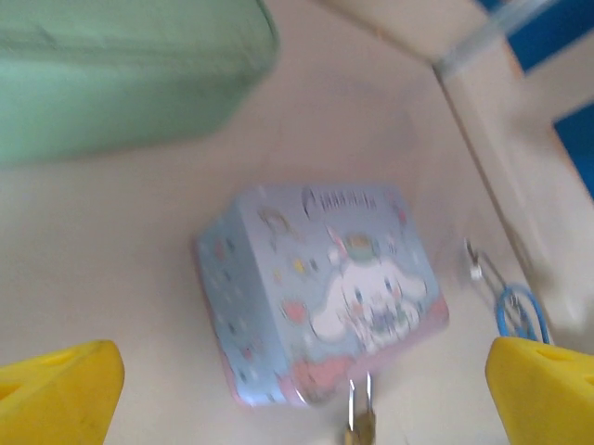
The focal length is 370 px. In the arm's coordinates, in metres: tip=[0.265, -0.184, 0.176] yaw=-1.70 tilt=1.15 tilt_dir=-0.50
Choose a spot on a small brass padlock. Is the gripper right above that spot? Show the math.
Small brass padlock: pixel (359, 433)
Where the gripper would land: (122, 409)
Gap right in the picture ~ 0.163 m
Gap up in the picture ~ -0.008 m
Picture right, in the arm's axes = (cos(yaw), sin(yaw)) = (cos(-1.70), sin(-1.70)) = (-0.129, -0.992)
Picture up, in the arm's axes = (-sin(yaw), cos(yaw)) = (0.992, -0.129)
Move = gap right * picture right + gap up * picture up = 0.163 * (-0.129, -0.992) + (-0.008) * (0.992, -0.129) = (-0.029, -0.161) m
New position = tip + move = (0.265, -0.184) + (-0.029, -0.161) = (0.236, -0.345) m
Distance to move = sqrt((-0.029)**2 + (-0.161)**2) = 0.164 m
Lined up (within 0.02 m)? 0.164 >= 0.02, so no
